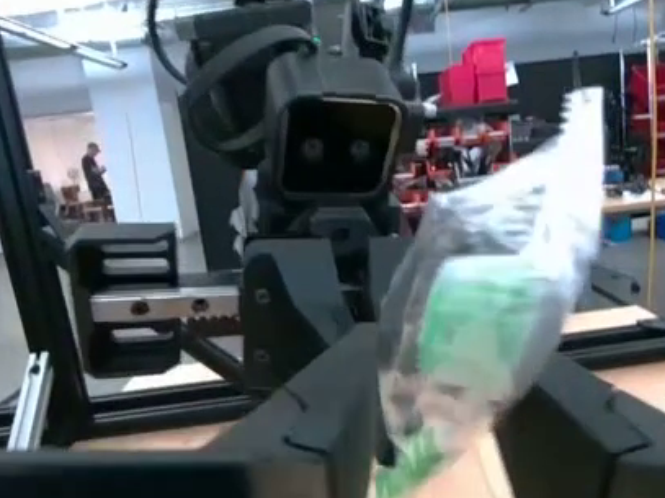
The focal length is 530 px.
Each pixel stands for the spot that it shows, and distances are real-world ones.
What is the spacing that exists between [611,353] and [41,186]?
64.5 cm

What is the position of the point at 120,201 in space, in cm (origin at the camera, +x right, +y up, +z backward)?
(-183.4, 41.0, -476.1)

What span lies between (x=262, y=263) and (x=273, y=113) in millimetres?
60

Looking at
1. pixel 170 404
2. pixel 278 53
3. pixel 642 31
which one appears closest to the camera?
pixel 278 53

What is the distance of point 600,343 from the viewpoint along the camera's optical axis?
0.610 m

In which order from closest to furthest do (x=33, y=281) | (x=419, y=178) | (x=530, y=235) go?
(x=530, y=235), (x=33, y=281), (x=419, y=178)

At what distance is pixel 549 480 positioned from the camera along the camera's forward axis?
0.236 feet

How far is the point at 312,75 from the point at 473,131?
2.043 meters

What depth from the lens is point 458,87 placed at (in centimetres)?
214.9

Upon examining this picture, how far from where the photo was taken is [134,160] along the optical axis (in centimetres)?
472.2

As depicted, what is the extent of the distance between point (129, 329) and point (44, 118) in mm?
5102

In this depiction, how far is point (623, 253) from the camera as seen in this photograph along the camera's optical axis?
3.465 metres

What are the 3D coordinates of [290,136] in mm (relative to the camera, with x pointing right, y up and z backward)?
(-15, 42, -199)

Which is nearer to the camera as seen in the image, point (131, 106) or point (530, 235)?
point (530, 235)

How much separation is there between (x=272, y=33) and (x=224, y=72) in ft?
0.088

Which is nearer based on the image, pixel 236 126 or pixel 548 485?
pixel 548 485

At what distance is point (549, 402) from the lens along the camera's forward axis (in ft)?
0.233

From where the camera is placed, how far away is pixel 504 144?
6.966 ft

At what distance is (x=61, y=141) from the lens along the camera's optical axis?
4.629 meters

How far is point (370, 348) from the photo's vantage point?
0.298 ft

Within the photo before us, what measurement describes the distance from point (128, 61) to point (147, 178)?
99.2 centimetres

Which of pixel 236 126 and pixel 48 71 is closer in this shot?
pixel 236 126

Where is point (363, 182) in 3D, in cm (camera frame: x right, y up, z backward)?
(1.3, 2.7, -21.7)
